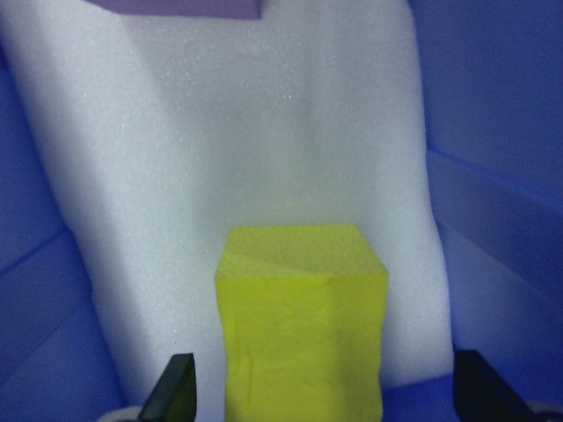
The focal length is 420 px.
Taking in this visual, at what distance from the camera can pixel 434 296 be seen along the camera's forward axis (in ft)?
0.75

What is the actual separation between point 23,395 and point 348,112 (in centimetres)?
18.2

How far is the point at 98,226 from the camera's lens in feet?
0.72

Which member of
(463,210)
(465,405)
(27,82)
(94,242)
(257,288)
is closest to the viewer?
(465,405)

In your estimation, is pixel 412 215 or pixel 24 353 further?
pixel 412 215

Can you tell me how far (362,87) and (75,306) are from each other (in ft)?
0.57

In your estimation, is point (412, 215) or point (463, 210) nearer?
point (463, 210)

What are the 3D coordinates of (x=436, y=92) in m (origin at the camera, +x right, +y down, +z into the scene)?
(0.067, -0.051, 0.182)

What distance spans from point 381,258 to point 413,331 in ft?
0.16

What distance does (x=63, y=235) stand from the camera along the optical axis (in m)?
0.21

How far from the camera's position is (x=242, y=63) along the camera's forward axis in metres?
0.20

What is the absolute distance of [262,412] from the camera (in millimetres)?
162

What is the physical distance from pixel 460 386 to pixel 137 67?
0.606ft

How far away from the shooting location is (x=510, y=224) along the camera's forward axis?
0.480ft

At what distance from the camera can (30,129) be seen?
0.20 metres

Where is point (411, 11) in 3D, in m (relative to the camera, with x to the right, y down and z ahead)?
(0.058, -0.089, 0.188)

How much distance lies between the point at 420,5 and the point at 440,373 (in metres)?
0.19

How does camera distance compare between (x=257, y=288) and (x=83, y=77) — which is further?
(x=83, y=77)

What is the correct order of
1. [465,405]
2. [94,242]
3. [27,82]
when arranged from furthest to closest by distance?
[94,242]
[27,82]
[465,405]

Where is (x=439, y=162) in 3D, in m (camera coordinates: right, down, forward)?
(0.072, -0.022, 0.192)

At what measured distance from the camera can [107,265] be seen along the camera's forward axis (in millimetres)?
226

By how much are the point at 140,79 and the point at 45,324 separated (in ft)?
0.38

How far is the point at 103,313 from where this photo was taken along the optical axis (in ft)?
0.76
